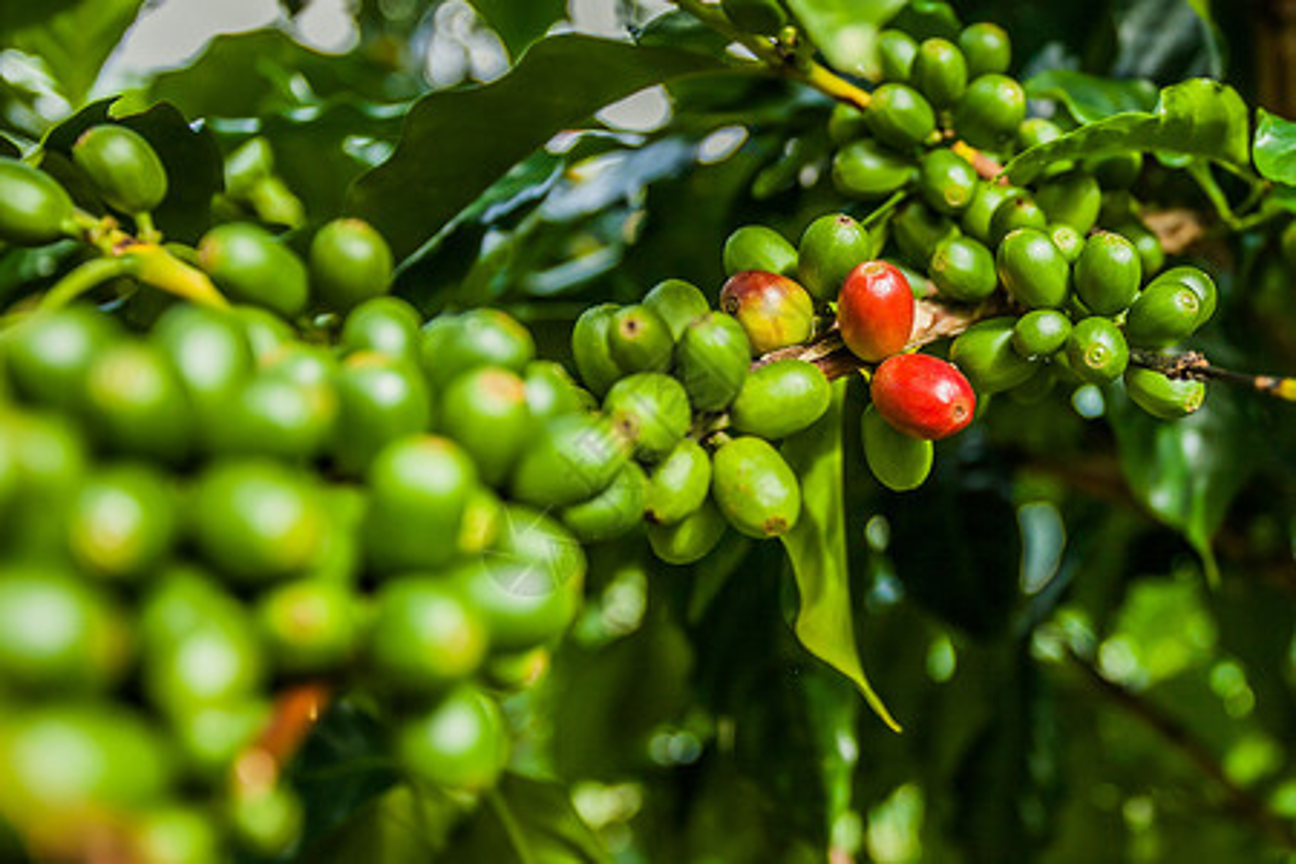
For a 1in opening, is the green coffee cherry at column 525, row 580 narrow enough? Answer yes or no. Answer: yes
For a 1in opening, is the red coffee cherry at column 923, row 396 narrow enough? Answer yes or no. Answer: yes
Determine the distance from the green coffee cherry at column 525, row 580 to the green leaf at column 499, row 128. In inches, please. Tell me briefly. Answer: 5.1in
